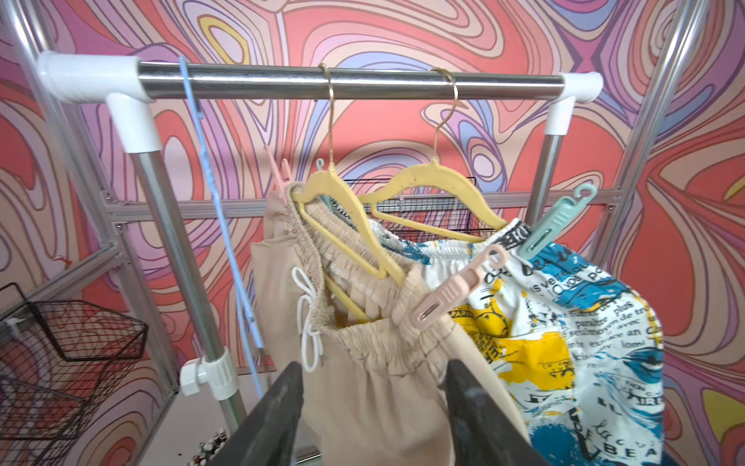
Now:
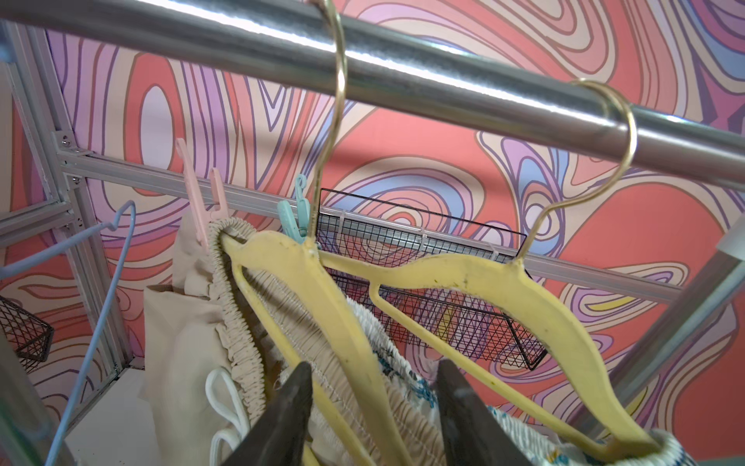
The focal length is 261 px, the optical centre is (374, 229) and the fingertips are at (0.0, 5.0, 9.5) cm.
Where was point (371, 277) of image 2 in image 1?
[368, 202]
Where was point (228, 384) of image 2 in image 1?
[302, 274]
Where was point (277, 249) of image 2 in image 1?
[319, 181]
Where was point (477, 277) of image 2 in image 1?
[420, 176]
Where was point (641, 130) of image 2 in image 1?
[460, 82]
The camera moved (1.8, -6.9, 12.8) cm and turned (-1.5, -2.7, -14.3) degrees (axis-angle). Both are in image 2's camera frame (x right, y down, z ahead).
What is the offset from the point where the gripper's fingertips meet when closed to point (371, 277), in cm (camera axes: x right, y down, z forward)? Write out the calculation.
In image 1: (368, 202)
Lens distortion: small, but non-square pixels can throw off triangulation
Estimated depth: about 18.2 cm
Right of the camera = (x - centre x) * depth / focal length = (371 - 374) * 18.2 / 261 = -0.2 cm
Down from the camera = (y - centre y) * depth / focal length = (277 - 229) * 18.2 / 261 = 3.3 cm
Offset = (right, down, depth) - fingertips = (-0.2, 3.3, 18.2) - (0.0, 5.0, 9.5) = (-0.2, -1.7, 8.7) cm
Would closing now pinch that exact spot? no
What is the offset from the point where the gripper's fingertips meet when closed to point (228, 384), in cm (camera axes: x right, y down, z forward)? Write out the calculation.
In image 1: (302, 274)
Lens distortion: small
Corrected for the turn = (302, 274) rotated by (1.5, 2.7, 14.3) degrees = (307, 249)
Shift in y = 249 - 384 = -135 px
Pixels from centre = 249 - 229 = 20 px
Depth = (focal length * move down - pixels from centre * move ahead) / shift = (261 * (-6.9) - 20 * 12.8) / (-135) = (-1800.9 - 256) / (-135) = -2056.9 / (-135) = 15.2 cm
Right of the camera: about -8.5 cm
Down from the camera: about 8.4 cm
Offset = (right, down, depth) - fingertips = (-8.5, 8.4, 15.2) - (0.0, 5.0, 9.5) = (-8.5, 3.4, 5.7) cm
Would closing now pinch that exact spot? no
